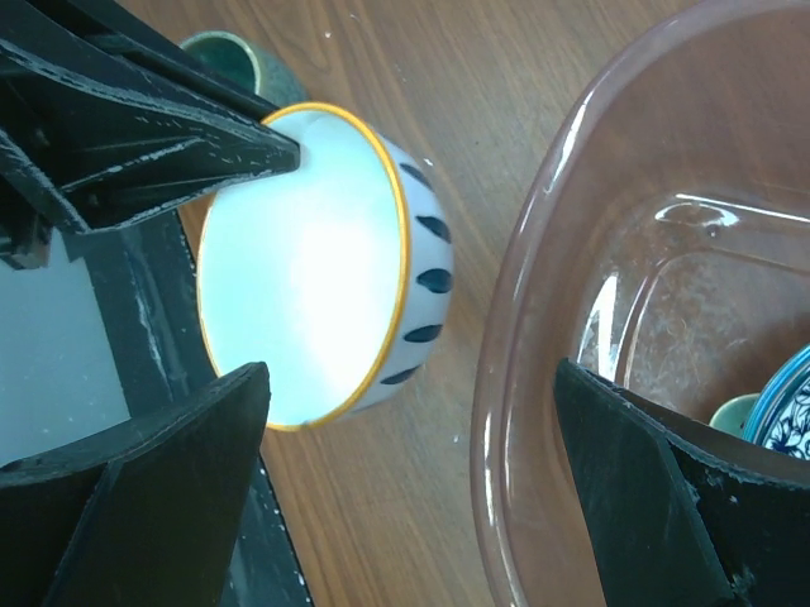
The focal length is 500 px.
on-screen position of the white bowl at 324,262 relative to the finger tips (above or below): above
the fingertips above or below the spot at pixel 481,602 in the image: above
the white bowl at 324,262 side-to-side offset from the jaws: left 3.6 cm
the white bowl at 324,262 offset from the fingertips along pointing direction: 6.7 cm
